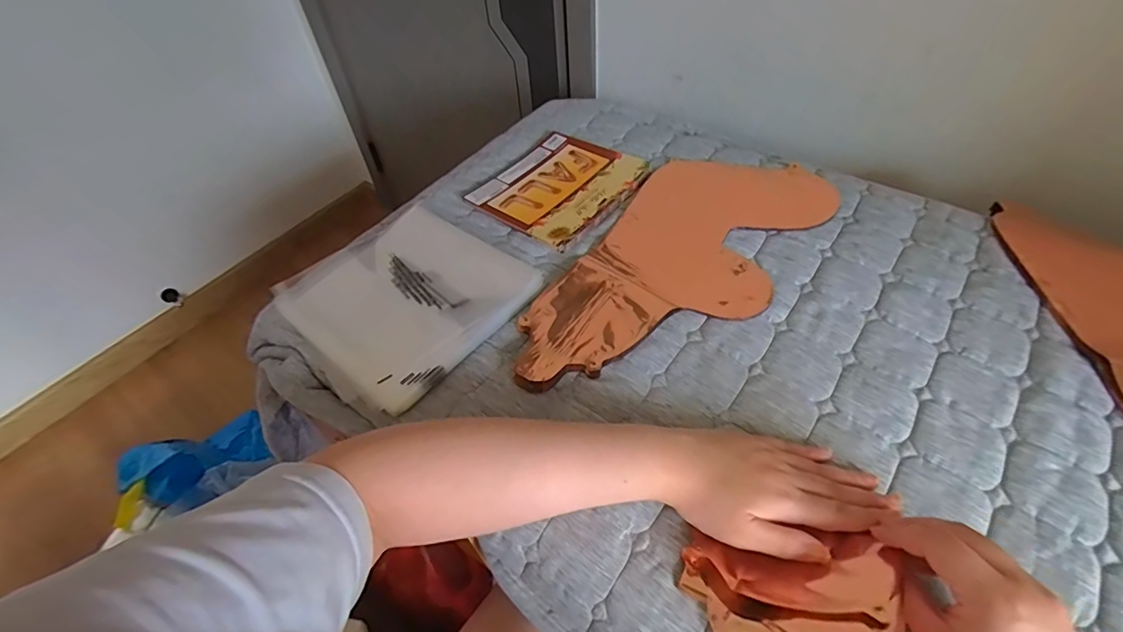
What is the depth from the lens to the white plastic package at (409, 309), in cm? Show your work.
Edges: (365, 401), (524, 261)
Real span across the line of sight ≈ 22.9 cm
Span in the image = √((524 − 365)² + (401 − 261)²) = 212 px
Focal length ≈ 500 px
Distance from the camera = focal length × real span / span in the image = 500 × 22.9 / 212 = 54.0 cm
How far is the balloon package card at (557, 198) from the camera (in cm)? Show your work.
Edges: (463, 198), (649, 165)
Real span across the line of sight ≈ 24.9 cm
Span in the image = √((649 − 463)² + (198 − 165)²) = 189 px
Distance from the camera = focal length × real span / span in the image = 500 × 24.9 / 189 = 65.9 cm
